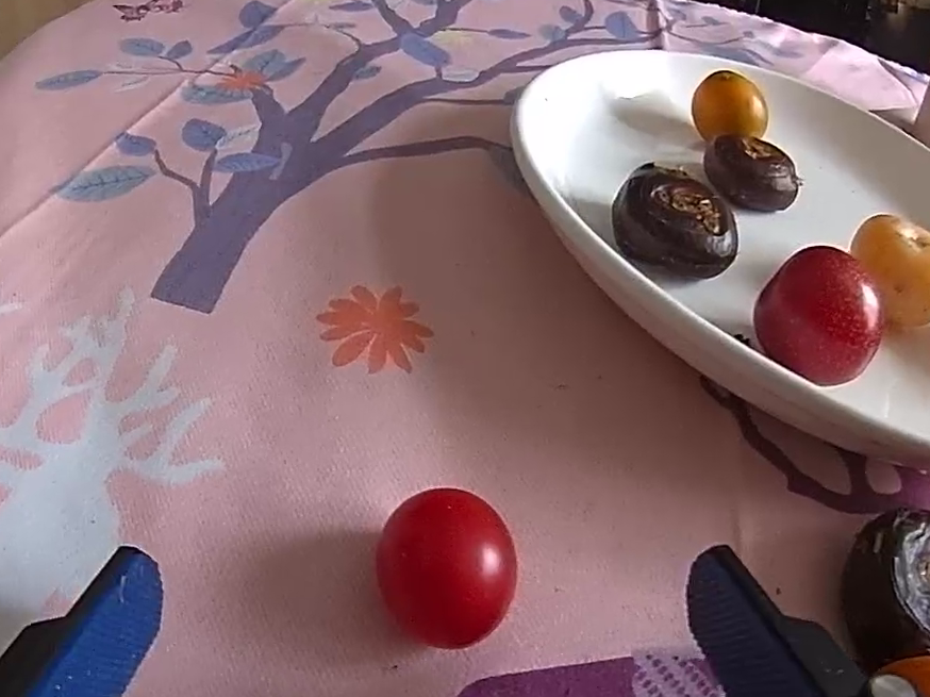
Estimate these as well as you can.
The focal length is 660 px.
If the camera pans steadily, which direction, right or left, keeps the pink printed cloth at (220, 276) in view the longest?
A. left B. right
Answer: A
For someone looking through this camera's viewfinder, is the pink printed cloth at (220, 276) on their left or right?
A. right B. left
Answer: B
